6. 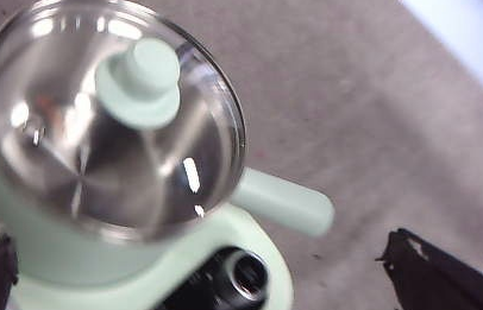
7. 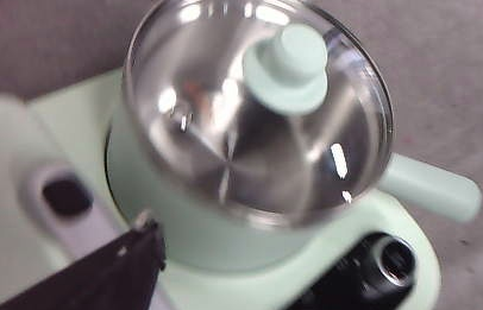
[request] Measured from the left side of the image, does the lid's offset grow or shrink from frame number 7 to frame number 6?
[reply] shrink
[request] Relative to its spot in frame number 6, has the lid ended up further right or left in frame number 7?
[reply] right
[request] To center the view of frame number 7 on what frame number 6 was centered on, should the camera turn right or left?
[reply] right
